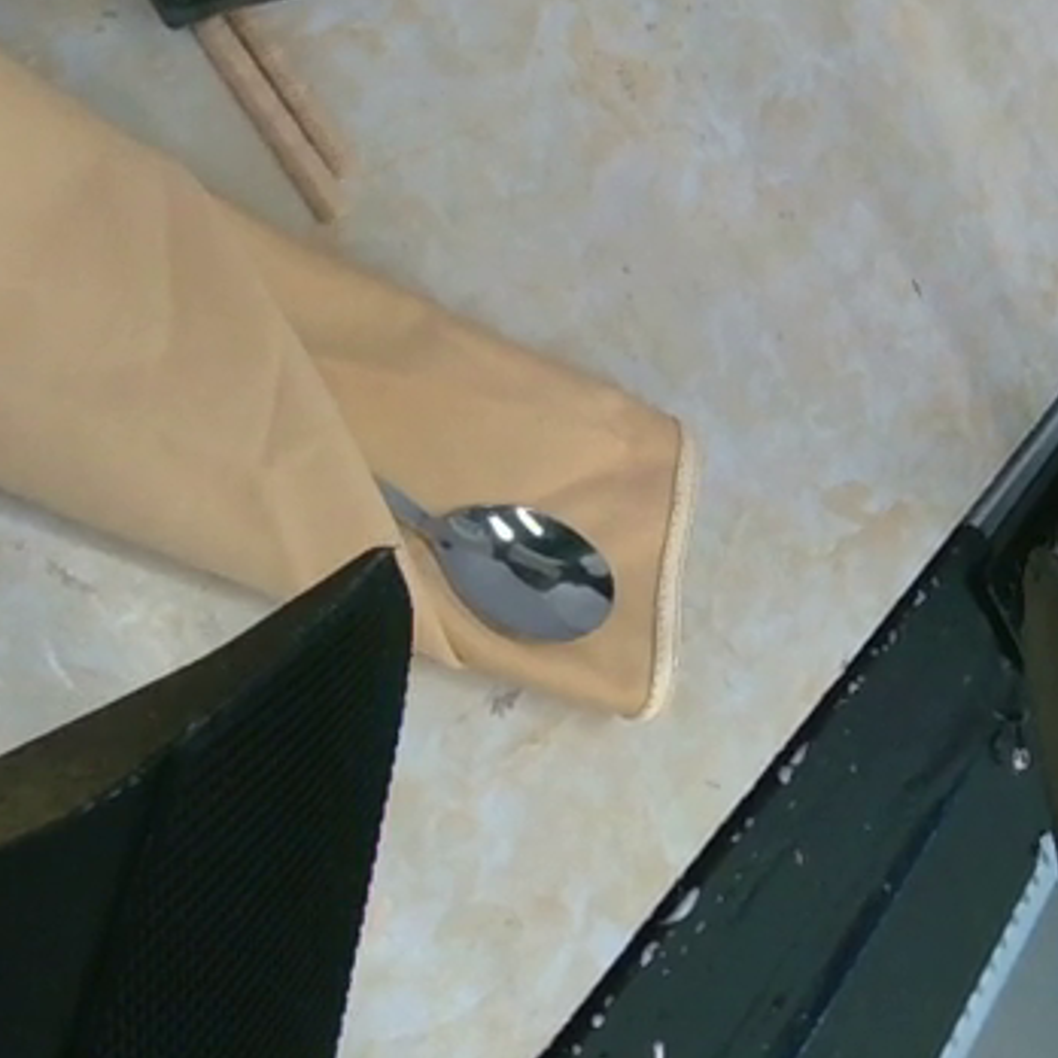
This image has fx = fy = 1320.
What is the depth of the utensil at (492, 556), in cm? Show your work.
Actual span ≈ 2.9 cm
Endpoints: (481, 620), (502, 506)
Apparent span = √((502 - 481)² + (620 - 506)²) = 116 px
Distance from the camera = focal length · actual span / apparent span = 1320 · 2.9 / 116 = 33.0 cm
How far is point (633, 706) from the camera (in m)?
0.358
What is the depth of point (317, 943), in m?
0.113
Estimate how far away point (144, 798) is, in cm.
8.1
